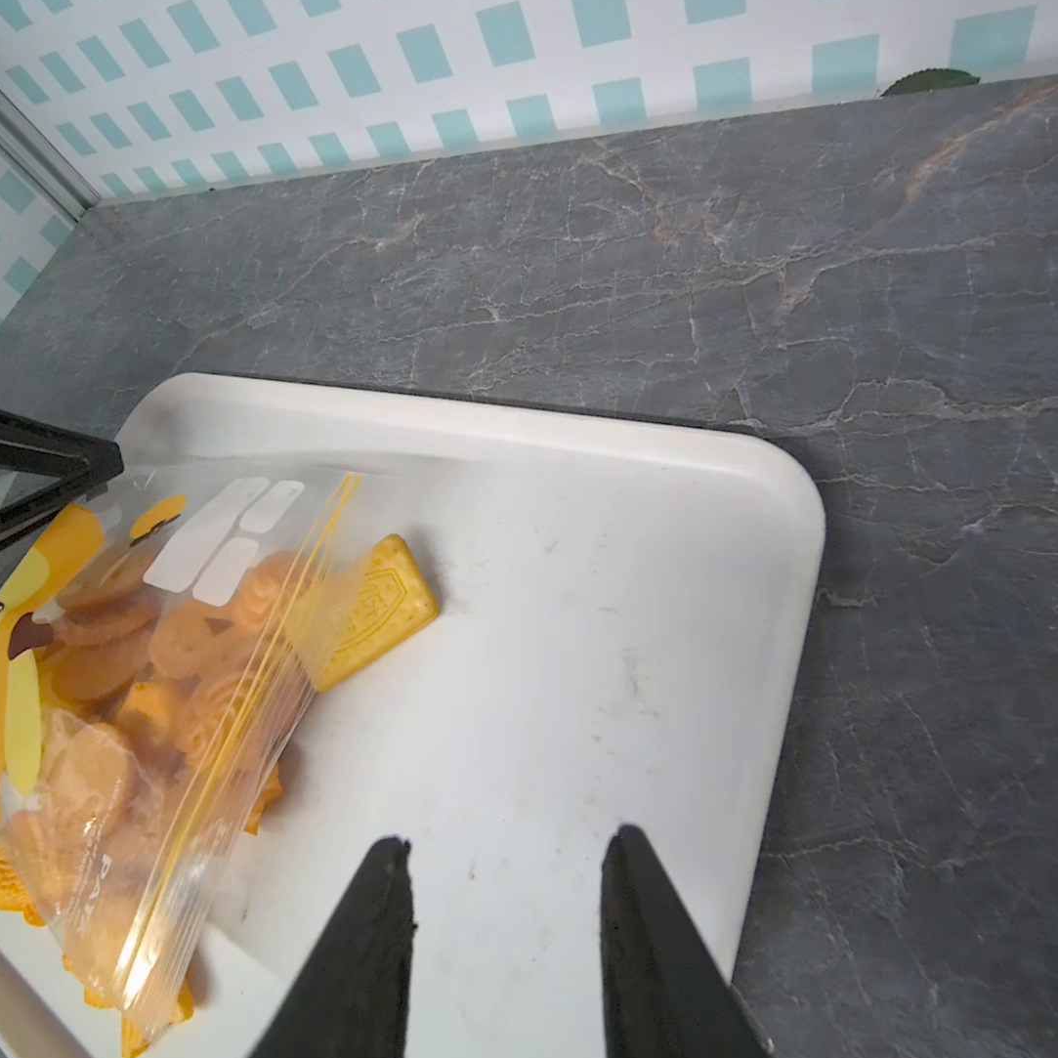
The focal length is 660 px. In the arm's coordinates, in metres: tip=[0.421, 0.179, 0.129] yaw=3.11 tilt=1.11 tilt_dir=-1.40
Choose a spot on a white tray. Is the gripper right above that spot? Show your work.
White tray: pixel (581, 706)
Going straight down, the gripper lands at: (655, 948)
Offset right in the picture ≈ -0.016 m
Offset up in the picture ≈ 0.065 m
Picture right, in the arm's axes = (cos(yaw), sin(yaw)) = (cos(3.11), sin(3.11)) = (-1.000, 0.032)
Picture up, in the arm's axes = (-sin(yaw), cos(yaw)) = (-0.032, -1.000)
Move = offset right * picture right + offset up * picture up = -0.016 * (-1.000, 0.032) + 0.065 * (-0.032, -1.000) = (0.014, -0.066) m
Goal = tip + move = (0.421, 0.179) + (0.014, -0.066) = (0.435, 0.113) m
Length of the move = sqrt(0.014^2 + (-0.066)^2) = 0.067 m
Lined up (within 0.02 m)? 0.067 >= 0.02, so no
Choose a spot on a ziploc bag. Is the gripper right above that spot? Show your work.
Ziploc bag: pixel (132, 694)
Going straight down, the gripper lands at: (655, 948)
Offset right in the picture ≈ -0.170 m
Offset up in the picture ≈ 0.074 m
Picture right, in the arm's axes = (cos(yaw), sin(yaw)) = (cos(3.11), sin(3.11)) = (-1.000, 0.032)
Picture up, in the arm's axes = (-sin(yaw), cos(yaw)) = (-0.032, -1.000)
Move = offset right * picture right + offset up * picture up = -0.170 * (-1.000, 0.032) + 0.074 * (-0.032, -1.000) = (0.168, -0.079) m
Goal = tip + move = (0.421, 0.179) + (0.168, -0.079) = (0.589, 0.100) m
Length of the move = sqrt(0.168^2 + (-0.079)^2) = 0.186 m
Lined up (within 0.02 m)? 0.186 >= 0.02, so no
